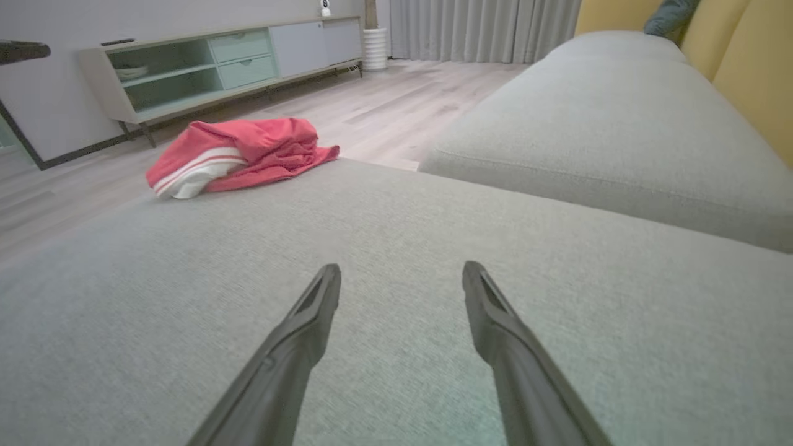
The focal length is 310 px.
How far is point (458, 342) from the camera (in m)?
0.169
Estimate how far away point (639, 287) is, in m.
0.195
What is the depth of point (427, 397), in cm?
14.8
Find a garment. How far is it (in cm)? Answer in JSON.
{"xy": [248, 152], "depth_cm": 35.1}
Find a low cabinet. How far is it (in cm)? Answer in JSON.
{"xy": [217, 62], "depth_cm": 182.6}
